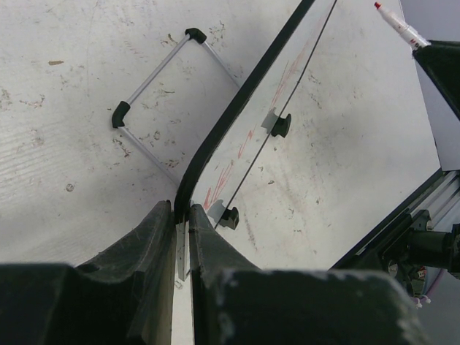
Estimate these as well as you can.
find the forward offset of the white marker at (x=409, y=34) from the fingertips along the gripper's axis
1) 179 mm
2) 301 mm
1
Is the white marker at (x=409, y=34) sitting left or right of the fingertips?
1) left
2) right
2
